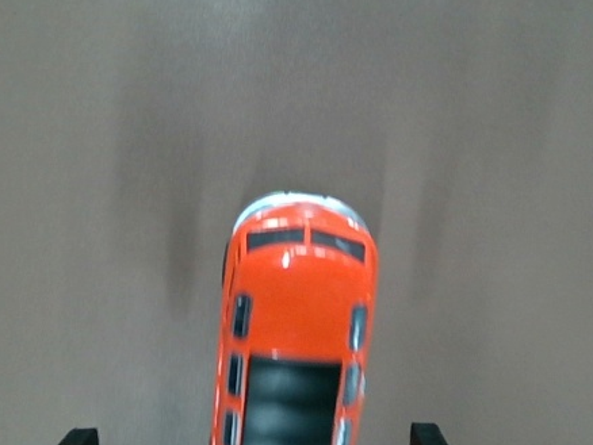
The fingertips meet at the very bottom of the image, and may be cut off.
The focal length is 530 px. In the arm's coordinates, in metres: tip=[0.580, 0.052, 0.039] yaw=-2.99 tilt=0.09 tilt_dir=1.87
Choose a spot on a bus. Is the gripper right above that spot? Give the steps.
Bus: at (289, 380)
Spot straight below the gripper: (258, 436)
Error right in the picture ~ 0.011 m
Error up in the picture ~ 0.023 m
Picture right, in the arm's axes = (cos(yaw), sin(yaw)) = (cos(-2.99), sin(-2.99)) = (-0.989, -0.151)
Picture up, in the arm's axes = (-sin(yaw), cos(yaw)) = (0.151, -0.989)
Move = error right * picture right + error up * picture up = 0.011 * (-0.989, -0.151) + 0.023 * (0.151, -0.989) = (-0.007, -0.024) m
Goal = tip + move = (0.580, 0.052) + (-0.007, -0.024) = (0.573, 0.028) m
Distance to move = sqrt((-0.007)**2 + (-0.024)**2) = 0.025 m
Lined up (within 0.02 m)? 0.025 >= 0.02, so no
